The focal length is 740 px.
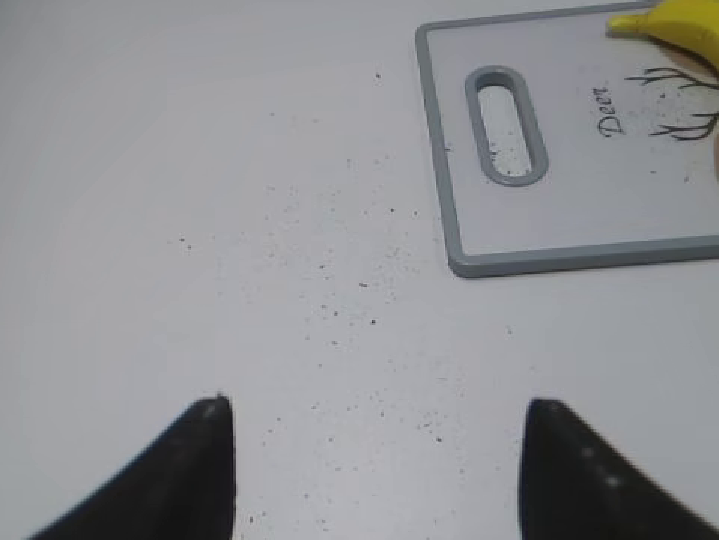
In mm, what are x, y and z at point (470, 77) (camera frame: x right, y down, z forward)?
(75, -131, 498)

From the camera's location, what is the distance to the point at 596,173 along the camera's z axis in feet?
1.438

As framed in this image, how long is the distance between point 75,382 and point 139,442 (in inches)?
2.09

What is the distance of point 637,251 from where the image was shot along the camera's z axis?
1.316 ft

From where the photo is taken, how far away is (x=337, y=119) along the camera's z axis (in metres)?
0.495

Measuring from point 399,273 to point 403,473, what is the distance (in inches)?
4.55

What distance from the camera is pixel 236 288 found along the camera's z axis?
41.8 cm

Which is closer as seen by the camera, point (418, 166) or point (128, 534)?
point (128, 534)

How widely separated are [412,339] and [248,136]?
19.3 cm

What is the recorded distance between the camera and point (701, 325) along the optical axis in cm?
37.8

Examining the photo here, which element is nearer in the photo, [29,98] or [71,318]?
[71,318]

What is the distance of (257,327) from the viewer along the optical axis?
401 millimetres

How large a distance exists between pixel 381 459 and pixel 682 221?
214 mm

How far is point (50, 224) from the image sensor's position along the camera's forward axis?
460 millimetres

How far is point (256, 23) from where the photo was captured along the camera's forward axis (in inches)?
22.39

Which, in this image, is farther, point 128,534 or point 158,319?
point 158,319

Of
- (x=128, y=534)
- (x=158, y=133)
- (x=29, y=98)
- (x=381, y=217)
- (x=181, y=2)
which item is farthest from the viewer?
(x=181, y=2)

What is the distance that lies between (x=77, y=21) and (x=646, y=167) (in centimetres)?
44.4

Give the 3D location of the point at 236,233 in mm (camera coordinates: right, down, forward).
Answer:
(-74, -22, 443)

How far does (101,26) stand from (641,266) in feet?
1.454

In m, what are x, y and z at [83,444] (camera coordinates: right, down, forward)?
(-0.136, 0.086, 0.369)

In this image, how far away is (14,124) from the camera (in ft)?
1.708

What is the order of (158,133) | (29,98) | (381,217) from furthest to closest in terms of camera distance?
(29,98) → (158,133) → (381,217)
